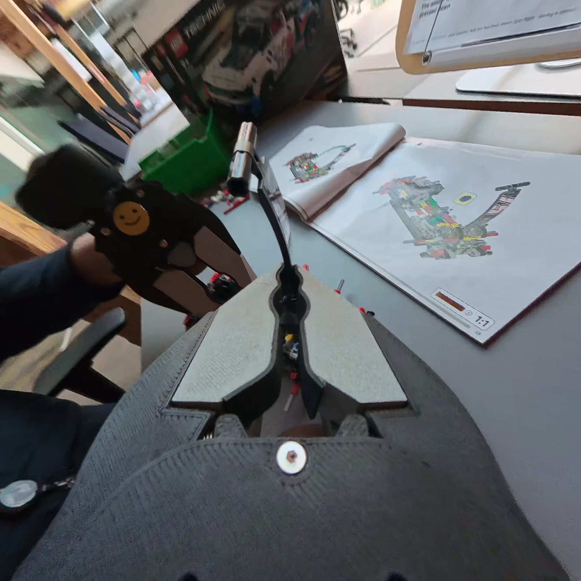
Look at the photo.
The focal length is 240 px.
Operator: Tell me the distance from the viewpoint to the thin black curved panel at (273, 204). A rough figure will do.
Robot: ~11 centimeters
Operator: At what distance from the camera does the point at (37, 514) appear? A rough figure will do.
Robot: ~22 centimeters
Operator: Which is nearest the camera out of the point at (90, 494) and the point at (117, 135)?
Robot: the point at (90, 494)
Operator: Is the point at (334, 32) at a shallower depth than the point at (487, 227)? Return a boolean.
Robot: false
Operator: Find the distance between the point at (453, 550) and the camera. A rough figure will do.
Robot: ~4 centimeters
Operator: At what distance from the camera does the point at (511, 35) appear? A rough figure will do.
Robot: ~24 centimeters
